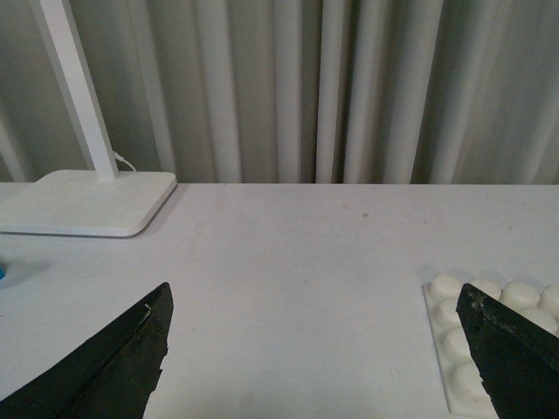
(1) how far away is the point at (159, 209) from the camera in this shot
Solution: around 49.2 centimeters
